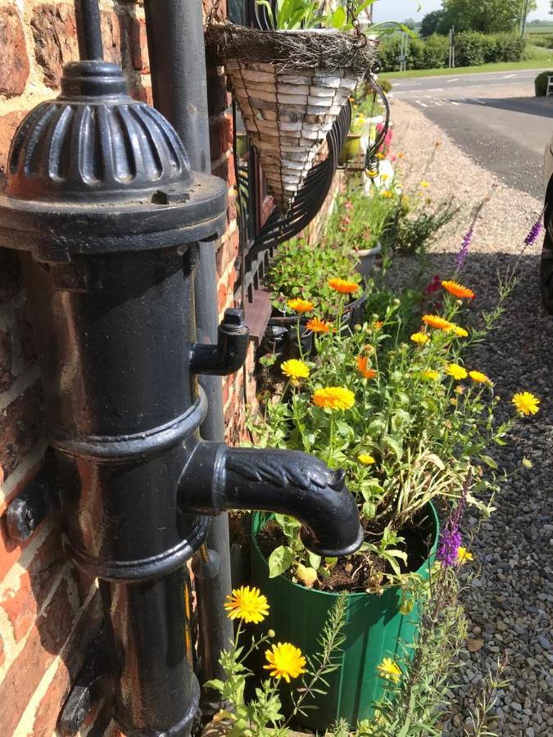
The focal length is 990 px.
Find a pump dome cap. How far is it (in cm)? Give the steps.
Location: (96, 144)
Opposite edges: (12, 141), (184, 151)
Apparent span = √((184 − 12)² + (151 − 141)²) = 172 px
Real span ≈ 16.4 cm
Distance = focal length × real span ÷ apparent span = 990 × 16.4 ÷ 172 = 94.4 cm
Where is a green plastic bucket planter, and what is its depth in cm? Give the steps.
Location: (360, 632)
Opposite edges: (256, 514), (381, 694)
Apparent span = √((381 − 256)² + (694 − 514)²) = 219 px
Real span ≈ 36.9 cm
Distance = focal length × real span ÷ apparent span = 990 × 36.9 ÷ 219 = 166.8 cm
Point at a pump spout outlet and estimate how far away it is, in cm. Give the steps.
Location: (274, 491)
Opposite edges: (187, 463), (357, 519)
Apparent span = √((357 − 187)² + (519 − 463)²) = 179 px
Real span ≈ 19.8 cm
Distance = focal length × real span ÷ apparent span = 990 × 19.8 ÷ 179 = 109.5 cm
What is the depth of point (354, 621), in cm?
162.1
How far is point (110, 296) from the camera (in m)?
0.971
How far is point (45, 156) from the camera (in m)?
0.929
